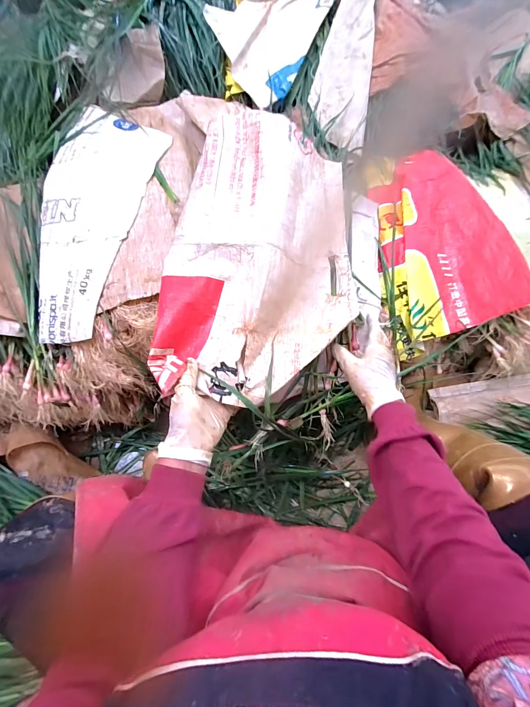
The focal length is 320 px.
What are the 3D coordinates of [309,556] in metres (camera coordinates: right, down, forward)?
(0.058, 0.269, 0.425)

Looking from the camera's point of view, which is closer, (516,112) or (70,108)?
(70,108)

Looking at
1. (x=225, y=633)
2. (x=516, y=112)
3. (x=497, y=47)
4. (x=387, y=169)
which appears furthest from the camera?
(x=497, y=47)

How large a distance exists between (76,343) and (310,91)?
71.0cm

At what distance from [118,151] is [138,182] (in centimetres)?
11.7

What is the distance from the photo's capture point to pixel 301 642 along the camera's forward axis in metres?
0.23

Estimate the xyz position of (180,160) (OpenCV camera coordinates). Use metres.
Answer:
(-0.175, -0.398, 0.661)

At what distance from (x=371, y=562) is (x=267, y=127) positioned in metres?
0.65

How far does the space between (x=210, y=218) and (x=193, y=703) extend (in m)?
0.51

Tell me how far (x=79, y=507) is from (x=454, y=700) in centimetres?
35.4

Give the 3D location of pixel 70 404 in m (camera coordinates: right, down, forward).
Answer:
(-0.362, 0.095, 0.597)

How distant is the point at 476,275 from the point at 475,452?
0.35 meters

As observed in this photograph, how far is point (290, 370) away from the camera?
0.45 metres

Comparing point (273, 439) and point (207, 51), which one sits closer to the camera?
point (273, 439)

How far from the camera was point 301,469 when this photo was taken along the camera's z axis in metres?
0.68

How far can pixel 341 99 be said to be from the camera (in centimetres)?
70.7

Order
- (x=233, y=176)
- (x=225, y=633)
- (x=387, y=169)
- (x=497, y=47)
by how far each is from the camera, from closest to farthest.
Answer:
(x=225, y=633)
(x=233, y=176)
(x=387, y=169)
(x=497, y=47)

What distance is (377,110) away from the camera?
733 millimetres

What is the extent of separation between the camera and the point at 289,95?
69.2 cm

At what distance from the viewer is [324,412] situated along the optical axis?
53.7 centimetres

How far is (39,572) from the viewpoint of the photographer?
0.31 metres

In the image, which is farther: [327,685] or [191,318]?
[191,318]

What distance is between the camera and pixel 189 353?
0.46 meters
